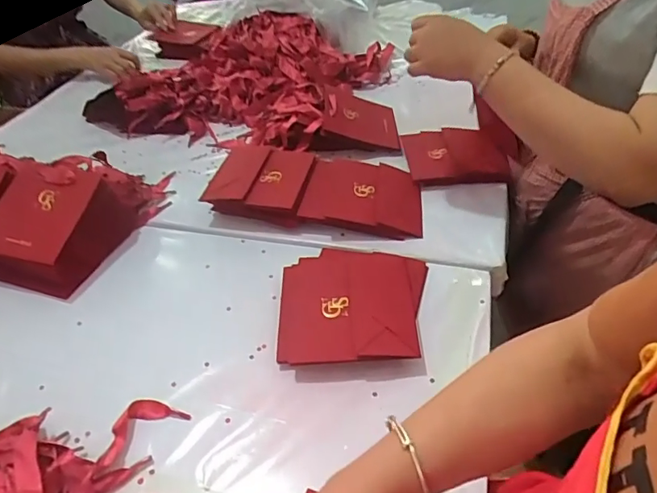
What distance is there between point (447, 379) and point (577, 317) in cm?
22.1

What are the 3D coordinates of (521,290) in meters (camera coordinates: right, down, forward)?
(0.299, 0.068, 0.765)

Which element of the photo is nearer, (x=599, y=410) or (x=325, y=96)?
(x=599, y=410)

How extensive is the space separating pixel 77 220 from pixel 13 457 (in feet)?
0.99

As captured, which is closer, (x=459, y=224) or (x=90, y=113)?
(x=459, y=224)

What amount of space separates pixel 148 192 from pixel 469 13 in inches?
35.99

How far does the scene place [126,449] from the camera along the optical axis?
488 mm

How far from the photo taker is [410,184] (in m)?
0.76

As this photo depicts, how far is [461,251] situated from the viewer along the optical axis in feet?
2.19

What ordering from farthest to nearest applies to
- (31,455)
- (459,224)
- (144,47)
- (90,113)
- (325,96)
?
(144,47) → (90,113) → (325,96) → (459,224) → (31,455)

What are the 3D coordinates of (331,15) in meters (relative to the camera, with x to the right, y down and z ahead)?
(0.007, -0.488, 1.049)

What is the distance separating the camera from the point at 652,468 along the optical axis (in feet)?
0.53

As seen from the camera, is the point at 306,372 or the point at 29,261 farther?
the point at 29,261

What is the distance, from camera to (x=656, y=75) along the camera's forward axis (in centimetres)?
51.1

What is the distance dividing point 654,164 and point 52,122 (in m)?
1.07

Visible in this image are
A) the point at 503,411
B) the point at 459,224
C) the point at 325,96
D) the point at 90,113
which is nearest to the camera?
the point at 503,411

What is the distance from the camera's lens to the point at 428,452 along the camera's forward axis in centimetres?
30.6

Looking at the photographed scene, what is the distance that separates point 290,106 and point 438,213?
331mm

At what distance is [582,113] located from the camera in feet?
1.84

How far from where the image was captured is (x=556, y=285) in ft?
2.42

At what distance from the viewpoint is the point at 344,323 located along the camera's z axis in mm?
554

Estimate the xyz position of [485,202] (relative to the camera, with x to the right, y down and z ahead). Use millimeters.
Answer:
(235, -66, 742)

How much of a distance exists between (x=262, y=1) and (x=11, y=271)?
0.78 meters
